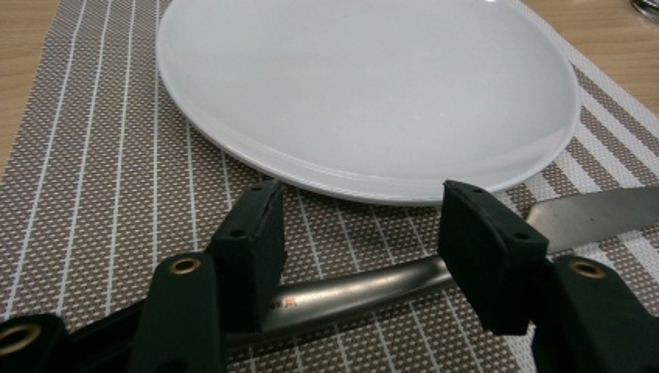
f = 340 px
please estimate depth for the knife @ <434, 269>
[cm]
10.9
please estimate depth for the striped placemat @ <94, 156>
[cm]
13.0
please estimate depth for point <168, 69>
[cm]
13.6
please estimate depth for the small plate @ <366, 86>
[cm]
16.5
